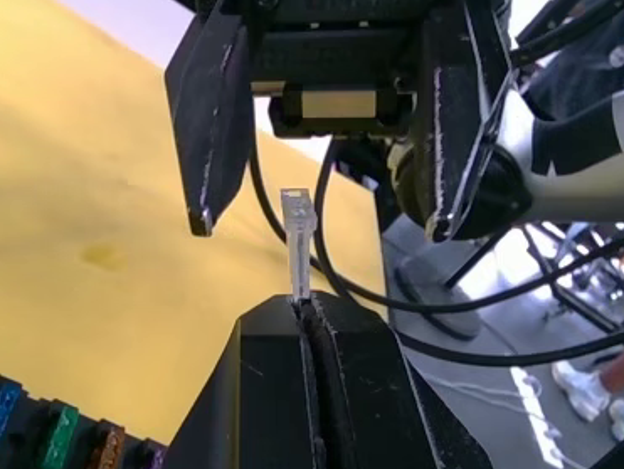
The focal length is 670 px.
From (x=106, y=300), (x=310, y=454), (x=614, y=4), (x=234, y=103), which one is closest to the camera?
(x=310, y=454)

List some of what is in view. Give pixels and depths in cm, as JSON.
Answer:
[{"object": "pale fuse", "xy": [298, 237], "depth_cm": 10.2}]

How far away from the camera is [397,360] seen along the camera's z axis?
72 mm

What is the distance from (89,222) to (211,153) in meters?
0.192

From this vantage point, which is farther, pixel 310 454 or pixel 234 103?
pixel 234 103

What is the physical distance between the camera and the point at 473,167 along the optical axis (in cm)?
12.3

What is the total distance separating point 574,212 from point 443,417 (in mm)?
324

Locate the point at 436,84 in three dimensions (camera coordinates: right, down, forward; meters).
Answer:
(0.024, -0.029, 0.134)

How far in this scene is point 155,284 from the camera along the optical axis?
0.980 ft

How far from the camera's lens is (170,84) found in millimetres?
150

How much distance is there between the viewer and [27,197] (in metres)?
0.290

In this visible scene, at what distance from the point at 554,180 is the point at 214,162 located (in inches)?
10.51

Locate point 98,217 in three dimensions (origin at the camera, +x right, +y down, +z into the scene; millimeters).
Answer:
(-103, -8, 311)

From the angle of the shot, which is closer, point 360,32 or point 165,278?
point 360,32

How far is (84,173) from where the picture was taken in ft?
1.086

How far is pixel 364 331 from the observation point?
76mm

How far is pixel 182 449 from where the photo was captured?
0.064m

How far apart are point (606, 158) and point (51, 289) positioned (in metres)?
0.274
